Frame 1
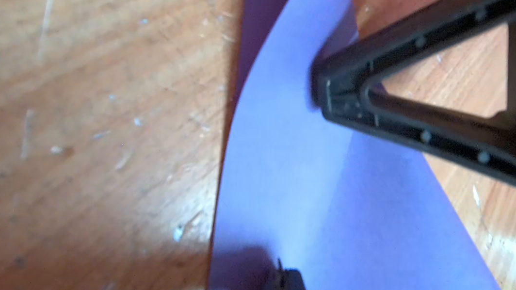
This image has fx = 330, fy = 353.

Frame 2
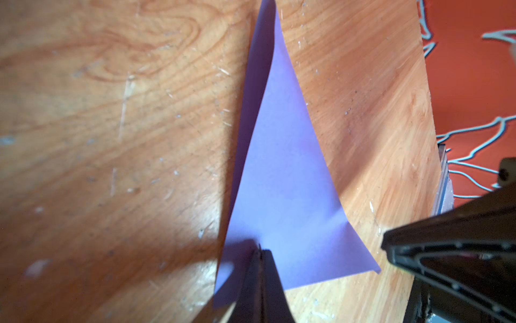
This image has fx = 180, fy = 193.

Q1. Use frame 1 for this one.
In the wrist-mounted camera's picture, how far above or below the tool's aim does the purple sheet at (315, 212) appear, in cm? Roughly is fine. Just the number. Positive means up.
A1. +1

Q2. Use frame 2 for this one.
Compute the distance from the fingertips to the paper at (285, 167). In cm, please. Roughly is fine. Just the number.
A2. 5

